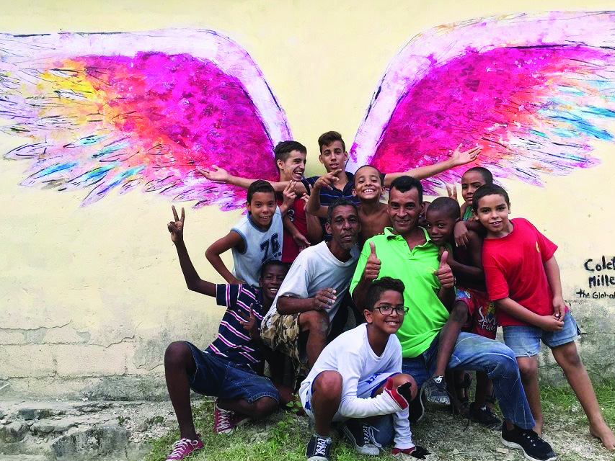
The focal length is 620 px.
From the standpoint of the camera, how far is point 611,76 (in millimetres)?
3781

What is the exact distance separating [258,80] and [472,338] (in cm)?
203

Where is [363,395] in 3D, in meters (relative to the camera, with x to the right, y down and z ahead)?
(0.25, 0.74, 2.78)

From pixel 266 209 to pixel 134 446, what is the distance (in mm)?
1592

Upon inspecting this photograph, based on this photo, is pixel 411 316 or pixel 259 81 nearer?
pixel 411 316

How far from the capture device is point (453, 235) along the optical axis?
3.06 meters

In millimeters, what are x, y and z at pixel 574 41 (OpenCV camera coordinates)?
(1645, -1164, 3783)

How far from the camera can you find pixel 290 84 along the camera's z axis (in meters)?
3.86

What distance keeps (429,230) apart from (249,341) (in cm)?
112

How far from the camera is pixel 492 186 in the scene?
299cm

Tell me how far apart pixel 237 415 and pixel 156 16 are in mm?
2446

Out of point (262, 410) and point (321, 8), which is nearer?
point (262, 410)

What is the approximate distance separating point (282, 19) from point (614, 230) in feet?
8.00

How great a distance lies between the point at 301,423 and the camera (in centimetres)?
320

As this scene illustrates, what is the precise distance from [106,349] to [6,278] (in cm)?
76

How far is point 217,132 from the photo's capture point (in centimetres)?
387

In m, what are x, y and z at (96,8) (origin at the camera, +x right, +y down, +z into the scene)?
(-1.30, -1.38, 3.90)

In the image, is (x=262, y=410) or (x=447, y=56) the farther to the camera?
(x=447, y=56)

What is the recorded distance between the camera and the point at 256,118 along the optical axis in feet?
12.7

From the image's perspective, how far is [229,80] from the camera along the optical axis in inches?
152

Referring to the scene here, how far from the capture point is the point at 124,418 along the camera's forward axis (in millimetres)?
3669
